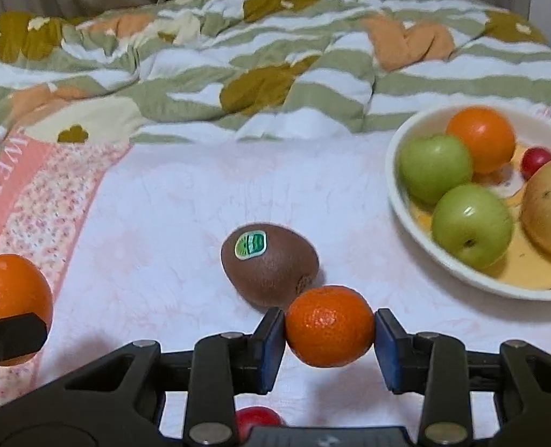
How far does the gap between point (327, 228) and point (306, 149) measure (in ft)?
0.31

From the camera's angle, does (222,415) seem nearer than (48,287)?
Yes

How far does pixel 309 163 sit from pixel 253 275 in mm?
134

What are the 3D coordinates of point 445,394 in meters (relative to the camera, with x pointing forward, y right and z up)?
(0.067, 0.031, -0.033)

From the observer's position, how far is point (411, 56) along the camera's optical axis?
756 millimetres

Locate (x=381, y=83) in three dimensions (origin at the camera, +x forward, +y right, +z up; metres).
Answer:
(0.729, 0.201, 0.274)

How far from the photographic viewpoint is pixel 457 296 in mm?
238

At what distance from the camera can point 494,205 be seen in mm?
213

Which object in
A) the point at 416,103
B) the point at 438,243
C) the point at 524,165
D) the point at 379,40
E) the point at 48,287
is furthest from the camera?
the point at 379,40

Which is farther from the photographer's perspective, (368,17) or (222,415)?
(368,17)

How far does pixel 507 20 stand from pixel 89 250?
43.20 inches

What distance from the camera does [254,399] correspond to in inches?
8.54

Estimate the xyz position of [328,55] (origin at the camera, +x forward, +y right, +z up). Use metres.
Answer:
(0.721, 0.095, 0.323)

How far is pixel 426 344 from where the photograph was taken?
9.7cm

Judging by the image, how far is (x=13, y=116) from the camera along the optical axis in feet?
2.54

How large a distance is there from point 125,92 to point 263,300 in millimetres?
715

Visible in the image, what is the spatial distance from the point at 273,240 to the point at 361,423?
0.12 meters

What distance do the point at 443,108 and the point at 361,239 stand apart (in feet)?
0.45

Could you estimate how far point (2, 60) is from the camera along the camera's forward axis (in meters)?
0.86

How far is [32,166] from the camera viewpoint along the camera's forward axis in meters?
0.40

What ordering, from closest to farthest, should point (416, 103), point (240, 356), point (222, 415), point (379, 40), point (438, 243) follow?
point (222, 415)
point (240, 356)
point (438, 243)
point (416, 103)
point (379, 40)

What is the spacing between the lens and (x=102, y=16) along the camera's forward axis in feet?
3.58

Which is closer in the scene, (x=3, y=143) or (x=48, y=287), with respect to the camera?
(x=48, y=287)
